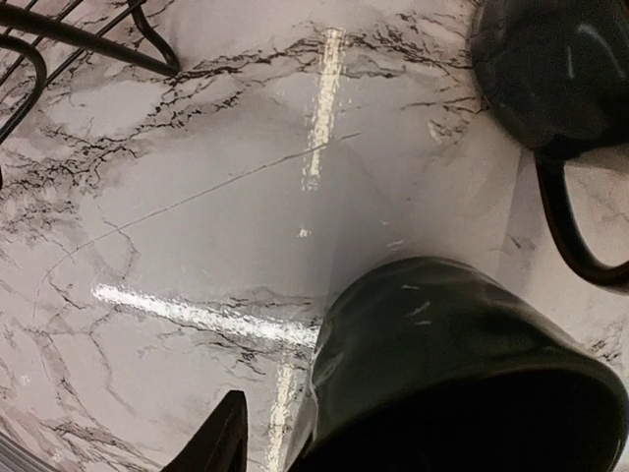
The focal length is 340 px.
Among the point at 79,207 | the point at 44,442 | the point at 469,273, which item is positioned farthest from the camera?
the point at 44,442

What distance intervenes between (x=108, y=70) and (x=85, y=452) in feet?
0.846

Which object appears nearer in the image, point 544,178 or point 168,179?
point 544,178

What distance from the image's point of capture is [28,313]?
159mm

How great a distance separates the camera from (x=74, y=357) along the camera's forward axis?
16.0cm

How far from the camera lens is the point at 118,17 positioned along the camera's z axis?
0.120 m

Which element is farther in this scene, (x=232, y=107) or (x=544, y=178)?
(x=232, y=107)

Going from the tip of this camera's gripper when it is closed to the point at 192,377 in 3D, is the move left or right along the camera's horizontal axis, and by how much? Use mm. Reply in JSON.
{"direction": "left", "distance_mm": 57}

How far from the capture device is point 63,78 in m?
0.129

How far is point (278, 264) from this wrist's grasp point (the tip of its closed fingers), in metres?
0.058

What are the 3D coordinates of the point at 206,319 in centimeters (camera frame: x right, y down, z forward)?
(-4.4, 3.8, 14.3)

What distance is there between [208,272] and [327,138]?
0.073 meters

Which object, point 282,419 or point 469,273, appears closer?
point 469,273

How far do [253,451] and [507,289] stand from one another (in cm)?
15.3

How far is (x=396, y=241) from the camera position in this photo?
5.04 inches

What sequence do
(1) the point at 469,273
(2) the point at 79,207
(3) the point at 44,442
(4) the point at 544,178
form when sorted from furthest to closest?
(3) the point at 44,442 > (2) the point at 79,207 > (1) the point at 469,273 > (4) the point at 544,178

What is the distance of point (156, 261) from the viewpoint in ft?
0.461

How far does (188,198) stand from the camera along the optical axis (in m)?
0.133

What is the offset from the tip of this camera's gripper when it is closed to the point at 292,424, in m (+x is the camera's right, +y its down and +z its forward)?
(-0.008, 0.043, 0.057)

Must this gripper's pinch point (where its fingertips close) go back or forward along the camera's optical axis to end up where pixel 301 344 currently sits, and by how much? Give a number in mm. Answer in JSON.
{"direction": "forward", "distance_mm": 47}

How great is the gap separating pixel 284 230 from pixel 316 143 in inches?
1.41

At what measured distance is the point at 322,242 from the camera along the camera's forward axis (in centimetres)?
13.1

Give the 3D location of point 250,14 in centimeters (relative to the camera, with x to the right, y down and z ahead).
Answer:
(-2.3, -8.9, 11.6)

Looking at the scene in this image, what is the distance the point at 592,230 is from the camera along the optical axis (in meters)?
0.117

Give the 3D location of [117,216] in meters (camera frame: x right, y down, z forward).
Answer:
(-0.086, -0.008, 0.139)

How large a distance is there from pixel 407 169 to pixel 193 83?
9.2 cm

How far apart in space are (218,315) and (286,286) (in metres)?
0.034
